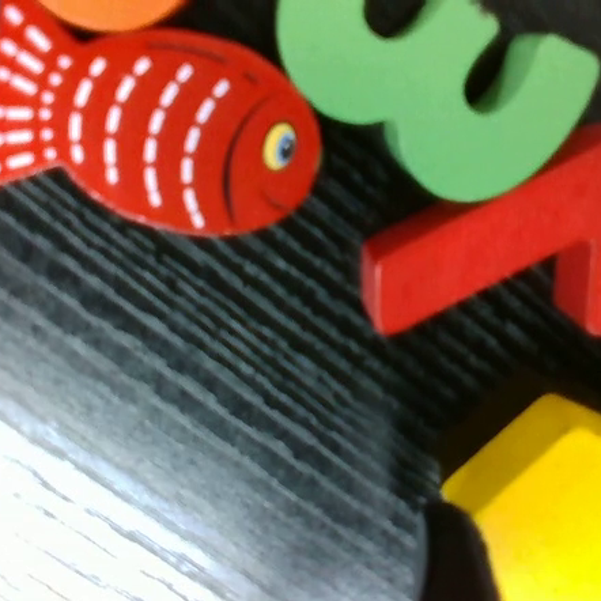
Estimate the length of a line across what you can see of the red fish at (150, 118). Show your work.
Actual span ≈ 2.2 cm
Opposite edges: (130, 218), (169, 30)
Span in the image = √((169 - 130)² + (218 - 30)²) = 192 px
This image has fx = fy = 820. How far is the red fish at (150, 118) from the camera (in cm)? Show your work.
Depth = focal length × actual span / span in the image = 820 × 2.2 / 192 = 9.4 cm
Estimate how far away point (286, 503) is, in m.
0.13
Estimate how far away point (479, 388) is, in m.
0.12
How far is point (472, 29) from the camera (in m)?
0.09
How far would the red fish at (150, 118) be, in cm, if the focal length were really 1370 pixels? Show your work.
Depth = focal length × actual span / span in the image = 1370 × 2.2 / 192 = 15.7 cm
